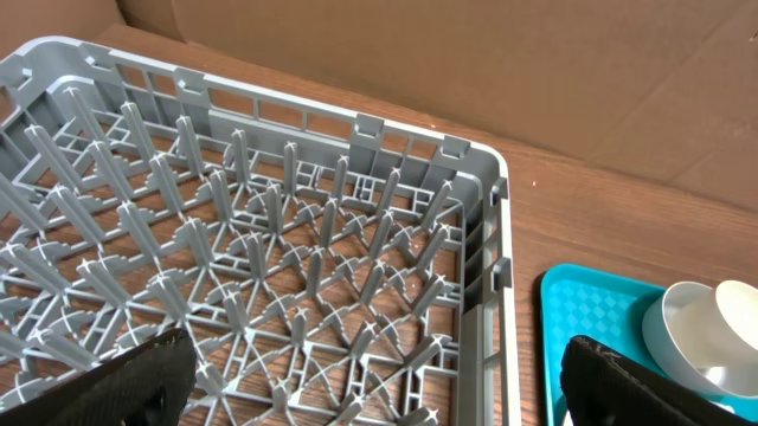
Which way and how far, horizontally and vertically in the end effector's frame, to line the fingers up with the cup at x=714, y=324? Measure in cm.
32.4 to the right and 18.6 down
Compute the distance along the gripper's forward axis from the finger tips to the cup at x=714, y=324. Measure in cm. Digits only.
21.4
